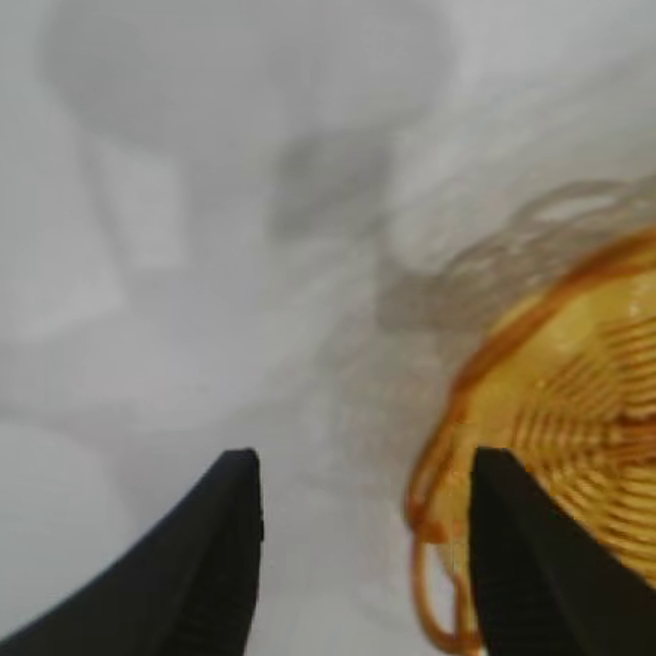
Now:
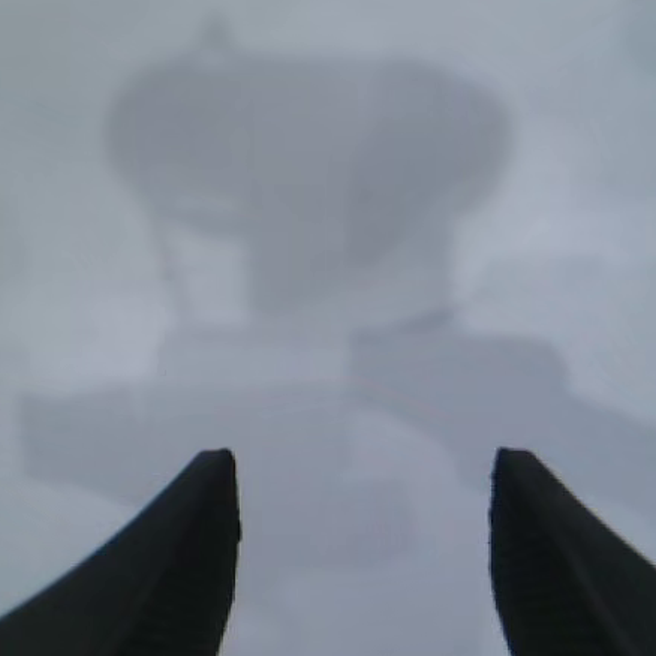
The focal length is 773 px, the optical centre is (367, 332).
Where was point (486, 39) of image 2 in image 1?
[176, 378]
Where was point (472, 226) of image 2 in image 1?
hidden
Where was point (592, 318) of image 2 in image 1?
[346, 548]
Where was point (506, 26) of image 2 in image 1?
[188, 364]
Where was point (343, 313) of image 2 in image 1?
hidden
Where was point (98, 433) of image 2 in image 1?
out of view
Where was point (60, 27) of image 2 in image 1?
out of view
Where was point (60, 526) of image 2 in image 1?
out of view
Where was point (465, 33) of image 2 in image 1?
[158, 379]
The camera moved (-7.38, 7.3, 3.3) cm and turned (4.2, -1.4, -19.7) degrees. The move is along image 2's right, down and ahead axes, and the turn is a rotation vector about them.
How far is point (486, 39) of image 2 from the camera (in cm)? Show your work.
In image 1: (176, 378)
Lens distortion: small
Corrected for the turn = (176, 378) rotated by (-4.2, 1.4, 19.7) degrees = (181, 370)
Shift in y = 370 − 39 = 331 px
Pixels from centre = 370 − 332 = 38 px
Depth = (focal length × move down − pixels from centre × move ahead) / shift = (773 × 7.3 − 38 × 3.3) / 331 = (5642.9 − 125.4) / 331 = 5517.5 / 331 = 16.7 cm
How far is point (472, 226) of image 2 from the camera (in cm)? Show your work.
In image 1: hidden, so can't triangulate
Depth by eye ≈ 17.5 cm
